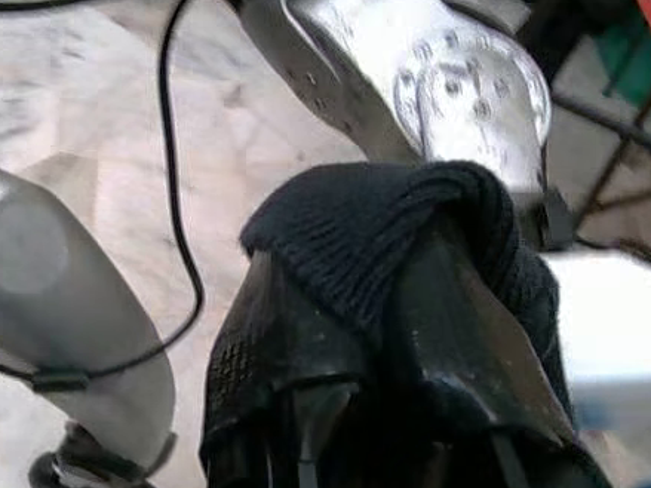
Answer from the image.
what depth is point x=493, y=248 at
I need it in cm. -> roughly 8.2 centimetres
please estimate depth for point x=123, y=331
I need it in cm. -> roughly 38.5 centimetres
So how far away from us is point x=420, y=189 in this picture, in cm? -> roughly 7.1 centimetres
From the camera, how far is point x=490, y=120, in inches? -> roughly 7.8 inches
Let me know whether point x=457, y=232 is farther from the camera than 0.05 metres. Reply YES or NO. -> YES
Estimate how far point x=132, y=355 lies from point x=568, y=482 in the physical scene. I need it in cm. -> roughly 36.1 centimetres
